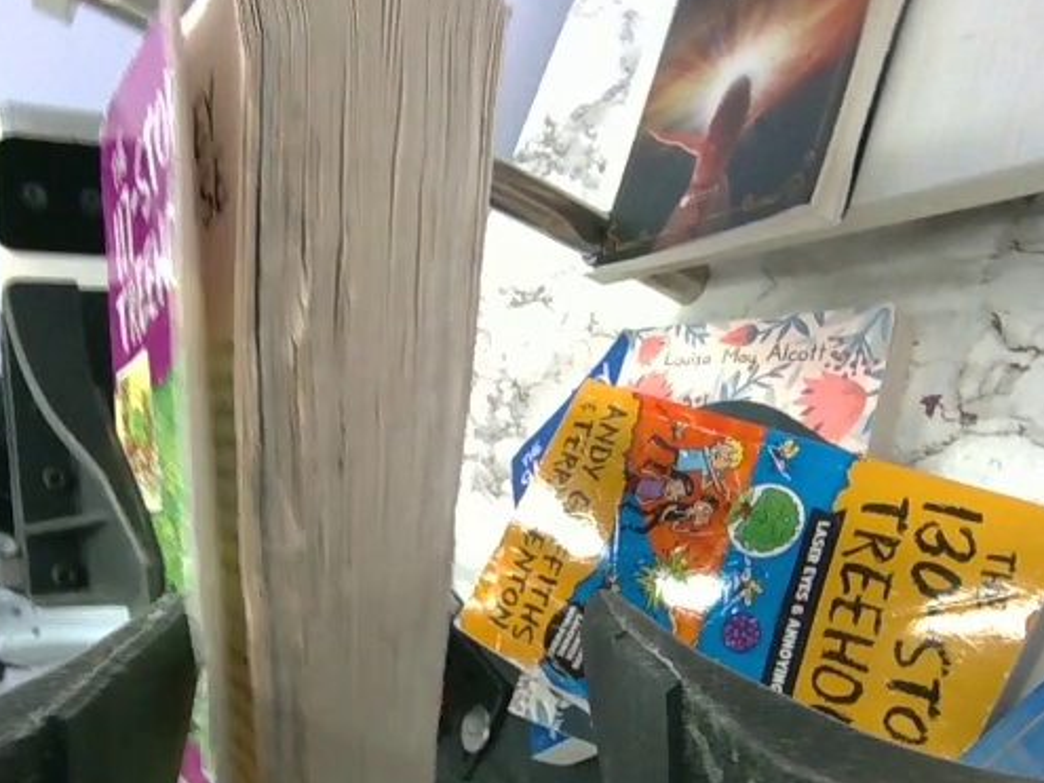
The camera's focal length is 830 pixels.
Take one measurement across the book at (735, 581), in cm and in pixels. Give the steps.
Actual size ≈ 19.9 cm
Edge pixels: (512, 520), (1031, 662)
Apparent size = sqrt((1031 - 512)^2 + (662 - 520)^2) = 538 px
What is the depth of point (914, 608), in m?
0.262
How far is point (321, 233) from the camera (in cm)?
10.9
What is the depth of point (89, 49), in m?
0.660
